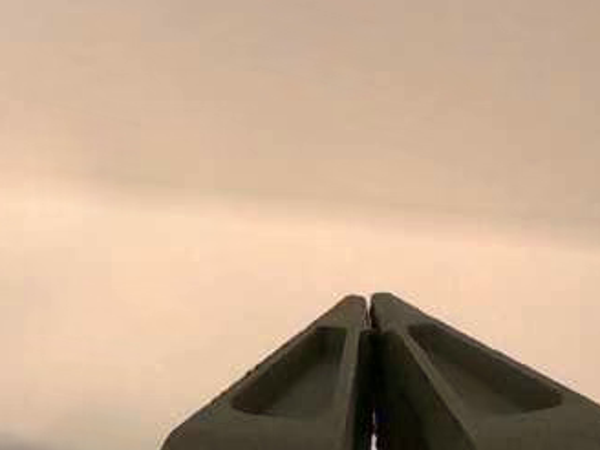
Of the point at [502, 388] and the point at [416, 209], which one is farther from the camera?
the point at [416, 209]

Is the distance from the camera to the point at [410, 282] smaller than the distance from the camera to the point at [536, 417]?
no

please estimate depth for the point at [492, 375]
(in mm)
101 millimetres

